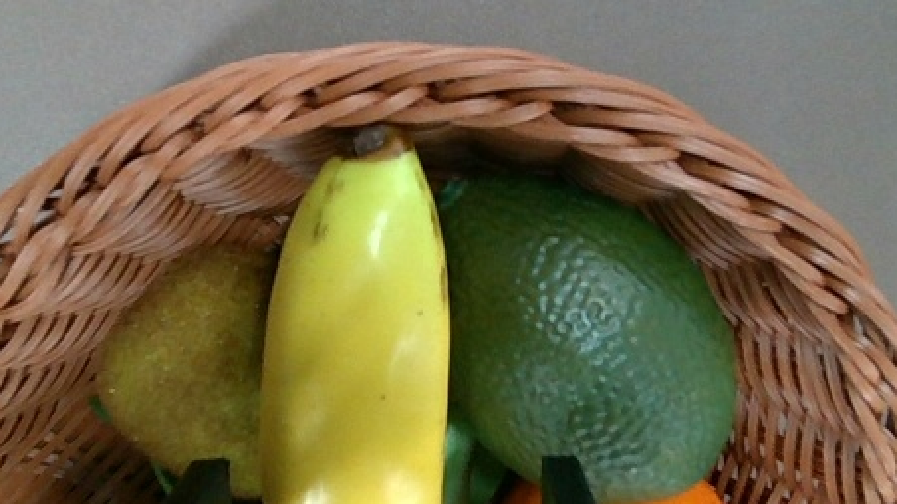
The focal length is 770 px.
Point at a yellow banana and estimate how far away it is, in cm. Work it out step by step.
Position in the image: (354, 415)
Opposite edges: (261, 418), (445, 404)
Size in pixels = sqrt((445 - 261)^2 + (418 - 404)^2) = 185 px
True size ≈ 3.4 cm
Depth = focal length * true size / size in pixels = 770 * 3.4 / 185 = 14.2 cm
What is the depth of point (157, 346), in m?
0.168
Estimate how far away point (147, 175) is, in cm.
14.6
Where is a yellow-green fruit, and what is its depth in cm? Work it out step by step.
Position in the image: (181, 356)
Opposite edges: (175, 472), (190, 255)
Size in pixels = sqrt((190 - 175)^2 + (472 - 255)^2) = 218 px
True size ≈ 4.9 cm
Depth = focal length * true size / size in pixels = 770 * 4.9 / 218 = 17.3 cm
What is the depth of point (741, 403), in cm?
20.7
